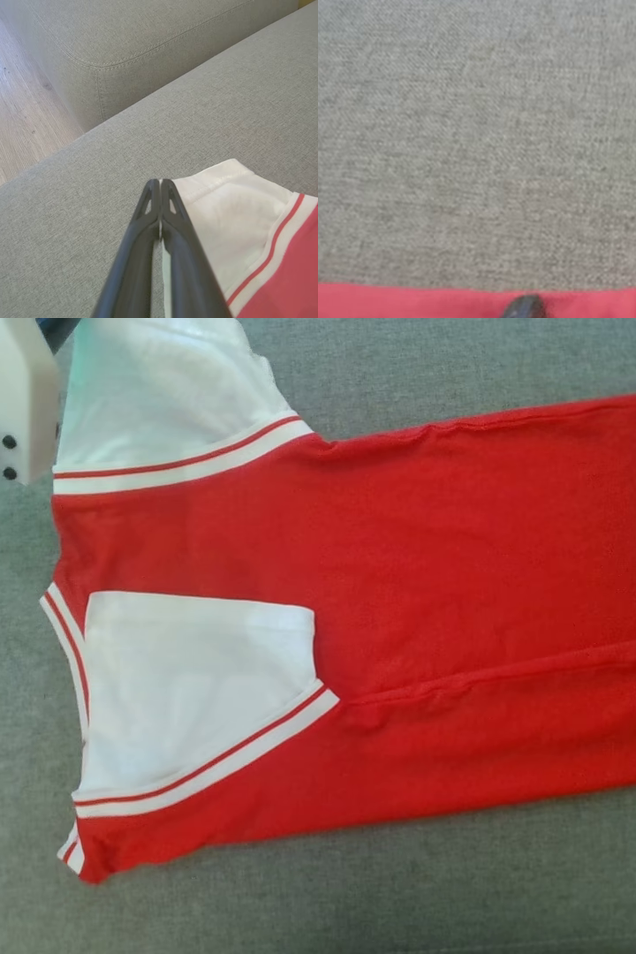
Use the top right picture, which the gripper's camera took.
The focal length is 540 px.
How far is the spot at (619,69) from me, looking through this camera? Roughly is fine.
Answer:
Approx. 13 cm
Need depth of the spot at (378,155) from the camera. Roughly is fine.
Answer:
Approx. 14 cm
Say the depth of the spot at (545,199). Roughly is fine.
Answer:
Approx. 12 cm
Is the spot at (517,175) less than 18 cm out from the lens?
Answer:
Yes
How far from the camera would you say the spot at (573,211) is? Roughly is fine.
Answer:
Approx. 11 cm
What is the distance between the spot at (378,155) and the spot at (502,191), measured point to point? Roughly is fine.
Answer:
Approx. 3 cm
